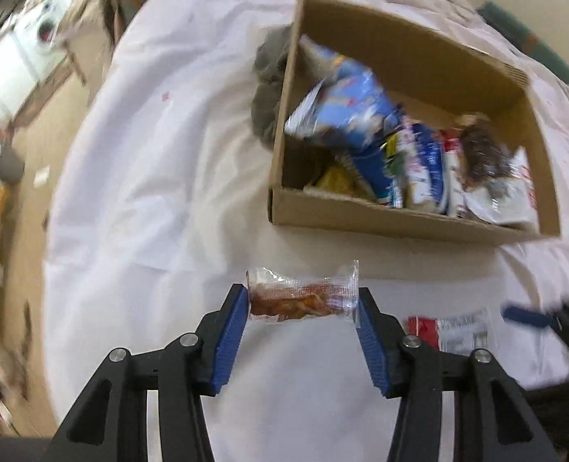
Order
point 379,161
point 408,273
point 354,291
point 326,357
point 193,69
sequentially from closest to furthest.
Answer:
point 354,291 → point 379,161 → point 326,357 → point 408,273 → point 193,69

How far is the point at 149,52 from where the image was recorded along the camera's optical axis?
0.746 feet

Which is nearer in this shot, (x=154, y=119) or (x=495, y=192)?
(x=495, y=192)

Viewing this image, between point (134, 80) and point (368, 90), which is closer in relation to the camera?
point (368, 90)

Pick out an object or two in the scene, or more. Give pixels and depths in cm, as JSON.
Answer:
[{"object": "cardboard box", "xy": [405, 216], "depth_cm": 12.7}, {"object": "white cloth", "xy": [155, 171], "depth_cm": 21.6}, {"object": "grey cloth", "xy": [267, 89], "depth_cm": 25.1}]

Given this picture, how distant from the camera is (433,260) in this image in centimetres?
19.9

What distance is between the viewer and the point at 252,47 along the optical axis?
1.012 feet

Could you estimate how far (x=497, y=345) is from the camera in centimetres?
16.6

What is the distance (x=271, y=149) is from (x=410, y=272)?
0.17 metres

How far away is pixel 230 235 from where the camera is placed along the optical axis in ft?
0.65

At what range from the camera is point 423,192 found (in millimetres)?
169

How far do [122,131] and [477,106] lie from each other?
424 mm

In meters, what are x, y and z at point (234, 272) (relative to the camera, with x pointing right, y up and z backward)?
(-0.038, -0.031, -0.186)

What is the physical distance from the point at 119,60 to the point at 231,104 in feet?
0.59

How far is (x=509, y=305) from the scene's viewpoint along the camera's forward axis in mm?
181

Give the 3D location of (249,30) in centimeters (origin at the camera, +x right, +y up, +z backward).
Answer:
(-6.4, 33.3, -32.1)

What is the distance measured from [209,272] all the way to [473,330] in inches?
9.39

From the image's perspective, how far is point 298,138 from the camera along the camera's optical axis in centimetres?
12.4
